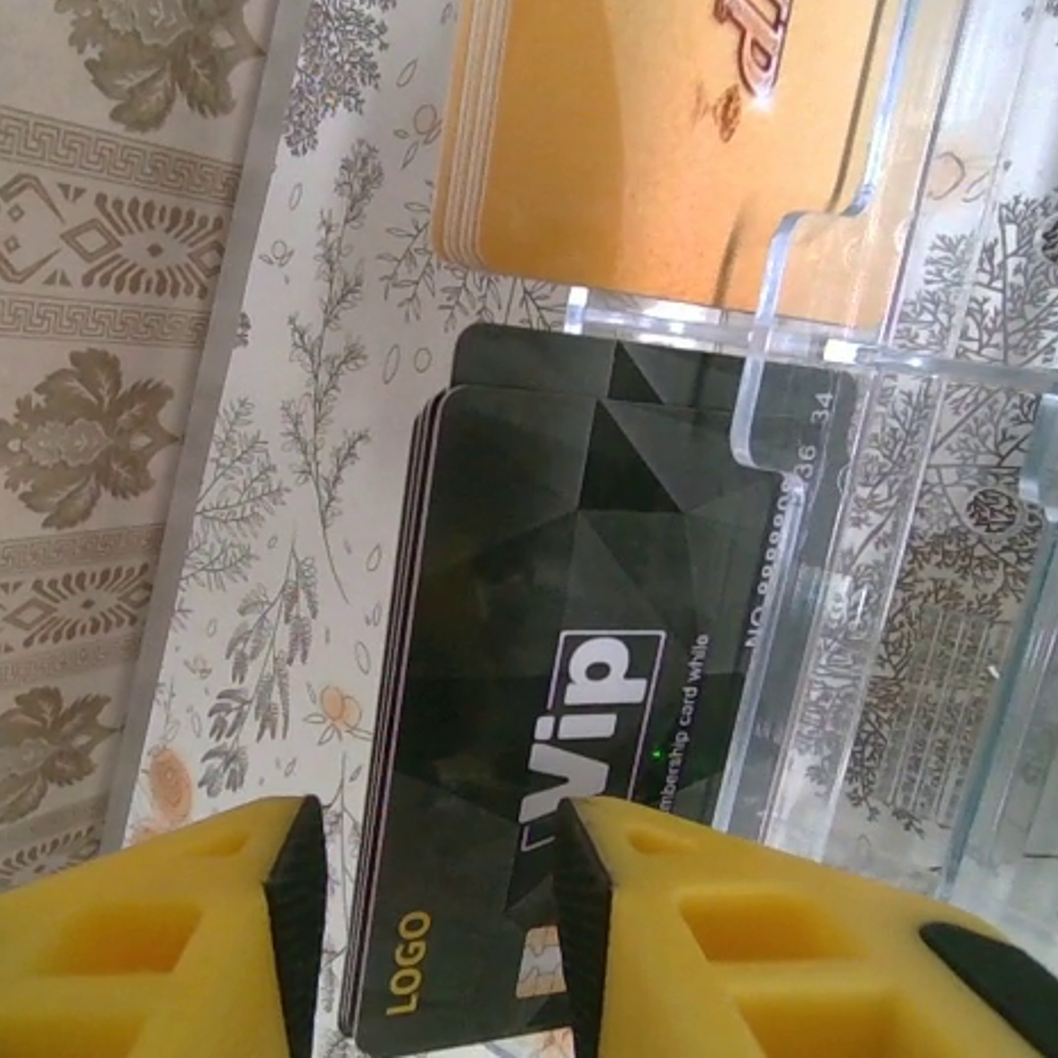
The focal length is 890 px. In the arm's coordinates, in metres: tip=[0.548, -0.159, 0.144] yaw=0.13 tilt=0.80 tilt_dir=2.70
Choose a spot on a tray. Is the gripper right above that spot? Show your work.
Tray: at (961, 422)
Going straight down, the gripper lands at: (527, 794)
Offset right in the image ≈ 0.026 m
Offset up in the image ≈ 0.045 m
Image right, in the arm's axes = (cos(yaw), sin(yaw)) = (cos(0.13), sin(0.13)) = (0.992, 0.130)
Image up, in the arm's axes = (-sin(yaw), cos(yaw)) = (-0.130, 0.992)
Move = offset right × image right + offset up × image up = 0.026 × (0.992, 0.130) + 0.045 × (-0.130, 0.992) = (0.020, 0.048) m
Target = tip + move = (0.548, -0.159) + (0.020, 0.048) = (0.568, -0.111) m
Distance to move = √(0.020² + 0.048²) = 0.052 m
Lined up (within 0.02 m)? 0.052 ≥ 0.02, so no
